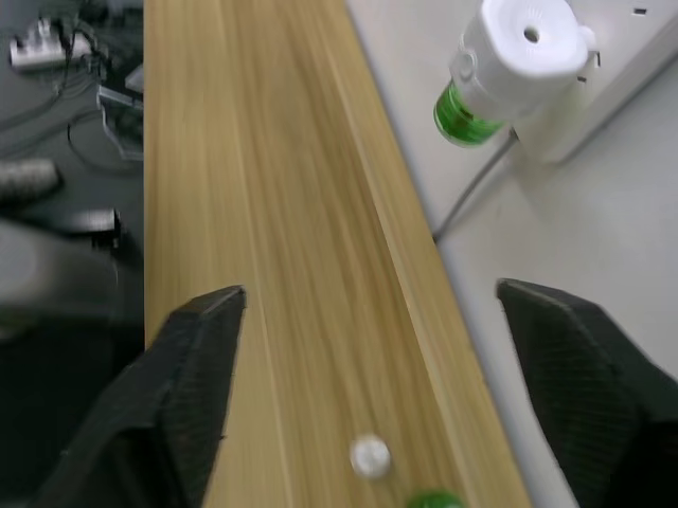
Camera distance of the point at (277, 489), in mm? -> 313
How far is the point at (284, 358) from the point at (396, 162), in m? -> 0.277
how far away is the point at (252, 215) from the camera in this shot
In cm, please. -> 43.2
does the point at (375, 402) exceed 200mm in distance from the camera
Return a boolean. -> True
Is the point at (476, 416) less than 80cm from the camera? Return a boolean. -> True
